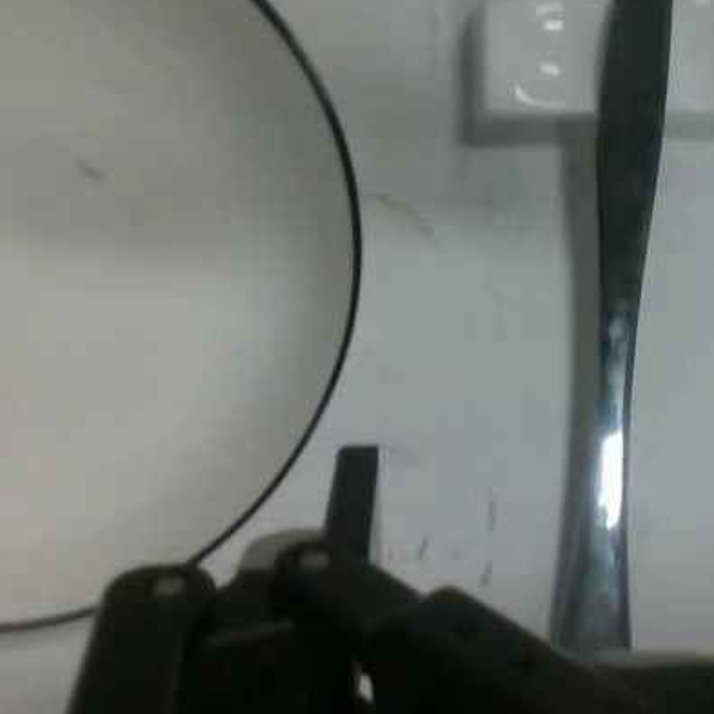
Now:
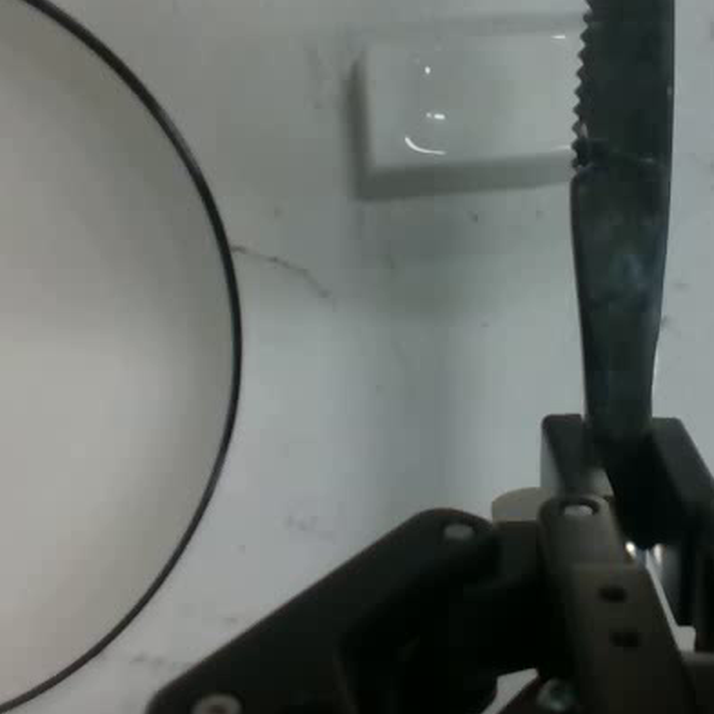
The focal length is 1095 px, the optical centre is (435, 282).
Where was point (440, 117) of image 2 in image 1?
[551, 70]
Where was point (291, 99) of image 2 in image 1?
[409, 49]
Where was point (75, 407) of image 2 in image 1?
[196, 326]
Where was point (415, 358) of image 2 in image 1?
[510, 298]
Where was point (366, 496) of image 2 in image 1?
[458, 424]
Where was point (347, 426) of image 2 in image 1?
[444, 357]
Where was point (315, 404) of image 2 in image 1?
[415, 335]
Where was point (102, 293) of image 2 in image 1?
[226, 221]
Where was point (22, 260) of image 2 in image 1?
[154, 186]
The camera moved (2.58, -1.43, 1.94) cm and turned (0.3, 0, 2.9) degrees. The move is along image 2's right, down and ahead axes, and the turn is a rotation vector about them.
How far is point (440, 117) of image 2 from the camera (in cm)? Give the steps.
Match in image 1: (551, 70)
Lens distortion: small
With the camera's turn undone = (551, 70) rotated by (-0.3, 0, -2.9) degrees = (540, 70)
Shift in x = 540 − 440 = 100 px
Pixels from centre = 540 − 435 = 105 px
Depth = (focal length × move right − pixels from centre × move ahead) / shift = (1095 × 2.58 − 105 × 1.94) / 100 = (2825.1 − 203.7) / 100 = 2621.4 / 100 = 26.2 cm
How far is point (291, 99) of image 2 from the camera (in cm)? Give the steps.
Match in image 1: (409, 49)
Lens distortion: small
With the camera's turn undone = (409, 49) rotated by (-0.3, 0, -2.9) degrees = (397, 57)
Shift in x = 397 − 291 = 106 px
Pixels from centre = 397 − 435 = -38 px
Depth = (focal length × move right − pixels from centre × move ahead) / shift = (1095 × 2.58 − (-38) × 1.94) / 106 = (2825.1 − (-73.72)) / 106 = 2898.82 / 106 = 27.3 cm
